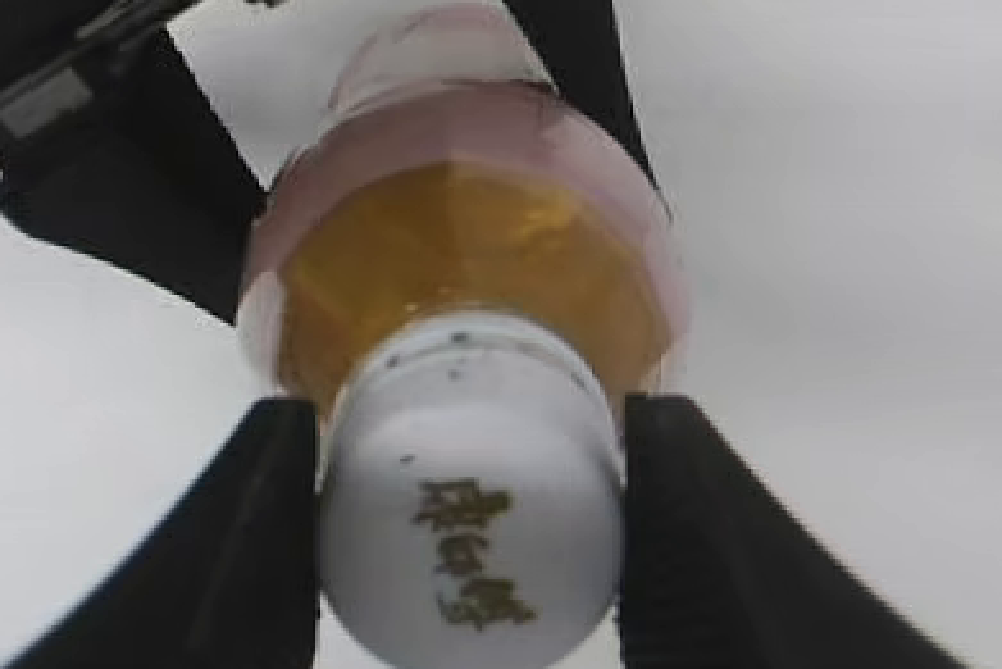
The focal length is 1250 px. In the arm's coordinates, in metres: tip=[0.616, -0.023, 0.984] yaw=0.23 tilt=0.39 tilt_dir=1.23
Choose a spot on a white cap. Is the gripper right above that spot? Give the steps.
White cap: pixel (470, 529)
Where the gripper would land: (476, 489)
Error right in the image: about -0.003 m
Error up in the image: about 0.000 m
Image right, in the arm's axes = (cos(yaw), sin(yaw)) = (cos(0.23), sin(0.23)) = (0.974, 0.228)
Image up, in the arm's axes = (-sin(yaw), cos(yaw)) = (-0.228, 0.974)
Move = error right * image right + error up * image up = -0.003 * (0.974, 0.228) + 0.000 * (-0.228, 0.974) = (-0.003, -0.001) m
Target = tip + move = (0.616, -0.023) + (-0.003, -0.001) = (0.613, -0.024) m
Distance to move = sqrt((-0.003)^2 + (-0.001)^2) = 0.003 m
Lined up (within 0.02 m)? 0.003 < 0.02, so yes
